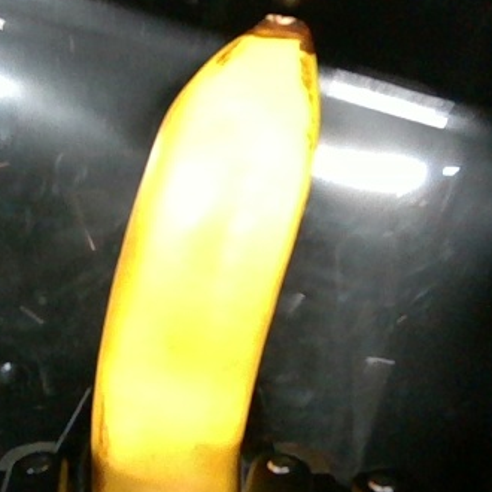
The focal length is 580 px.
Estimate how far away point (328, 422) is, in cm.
17.0
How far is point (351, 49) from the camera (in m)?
0.148
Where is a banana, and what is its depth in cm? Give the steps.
Pixel: (225, 182)
Edge pixels: (116, 277), (271, 312)
Size in pixels = √((271 - 116)² + (312 - 277)²) = 159 px
True size ≈ 3.2 cm
Distance = focal length · true size / size in pixels = 580 · 3.2 / 159 = 11.7 cm
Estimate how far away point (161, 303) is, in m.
0.111
